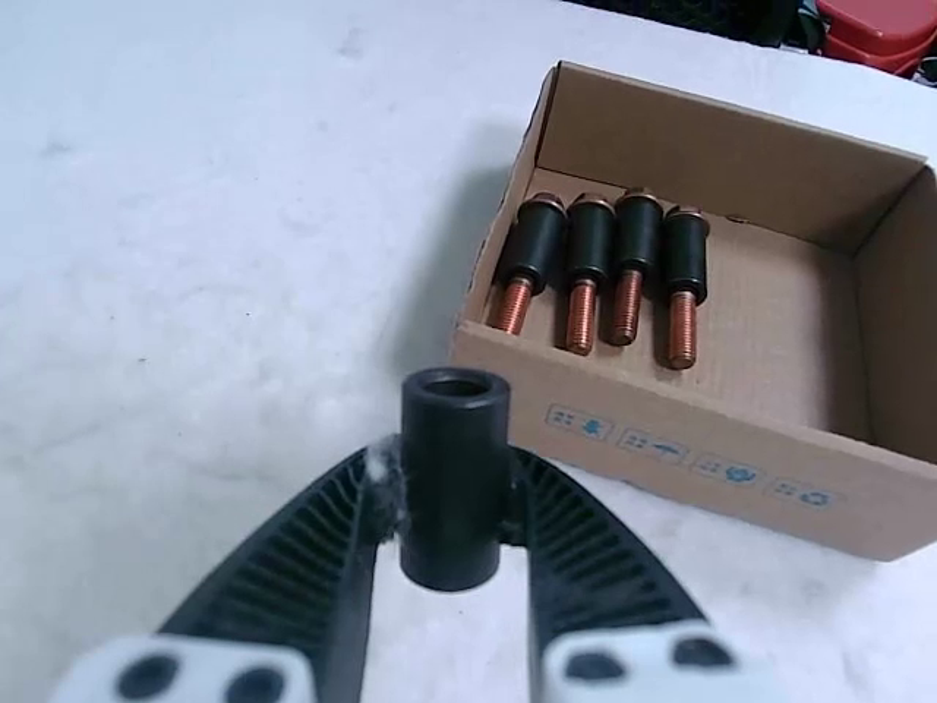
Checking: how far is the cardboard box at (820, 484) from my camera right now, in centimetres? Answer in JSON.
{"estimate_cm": 17.6}

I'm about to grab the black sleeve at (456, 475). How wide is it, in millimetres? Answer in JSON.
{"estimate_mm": 21}

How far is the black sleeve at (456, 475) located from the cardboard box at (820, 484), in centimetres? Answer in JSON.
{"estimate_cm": 11.1}

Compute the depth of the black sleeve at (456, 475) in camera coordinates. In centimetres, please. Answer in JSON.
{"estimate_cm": 11.8}

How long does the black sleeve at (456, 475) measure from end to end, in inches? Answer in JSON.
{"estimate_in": 1.7}

